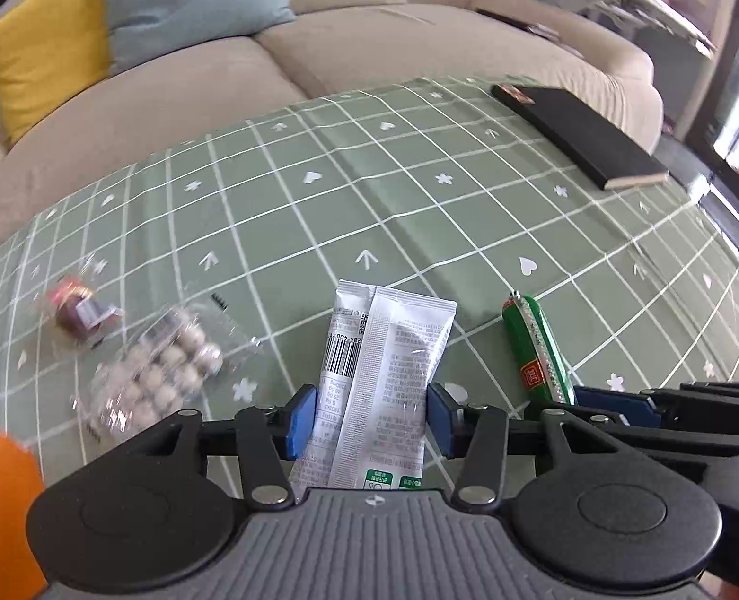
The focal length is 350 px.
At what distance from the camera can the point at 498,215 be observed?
0.798ft

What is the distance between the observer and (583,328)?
191mm

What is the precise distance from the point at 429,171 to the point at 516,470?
0.741 ft

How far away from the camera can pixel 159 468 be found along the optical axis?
59mm

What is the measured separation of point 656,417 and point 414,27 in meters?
0.71

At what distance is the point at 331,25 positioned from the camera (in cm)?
53.5

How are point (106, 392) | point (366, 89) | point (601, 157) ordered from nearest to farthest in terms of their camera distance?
point (106, 392) → point (601, 157) → point (366, 89)

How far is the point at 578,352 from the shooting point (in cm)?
18.2

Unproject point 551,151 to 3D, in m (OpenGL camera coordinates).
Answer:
(0.183, 0.152, -0.301)

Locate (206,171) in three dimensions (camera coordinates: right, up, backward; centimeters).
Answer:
(-14.7, 11.6, -27.9)

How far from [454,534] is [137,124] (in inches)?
20.63

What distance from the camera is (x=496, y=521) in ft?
0.17

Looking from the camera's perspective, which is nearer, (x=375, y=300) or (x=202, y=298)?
(x=375, y=300)

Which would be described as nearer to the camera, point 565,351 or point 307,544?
point 307,544

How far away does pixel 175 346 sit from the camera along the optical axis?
169 millimetres

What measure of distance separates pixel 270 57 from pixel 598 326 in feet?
2.05

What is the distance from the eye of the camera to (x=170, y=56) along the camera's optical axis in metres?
0.51

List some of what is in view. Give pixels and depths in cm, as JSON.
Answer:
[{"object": "sausage", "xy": [538, 351], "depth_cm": 16.0}, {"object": "white snack packet", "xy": [384, 370], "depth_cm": 14.4}, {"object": "green checked tablecloth", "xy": [373, 205], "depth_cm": 24.6}, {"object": "small red wrapped snack", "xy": [79, 309], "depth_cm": 16.7}]
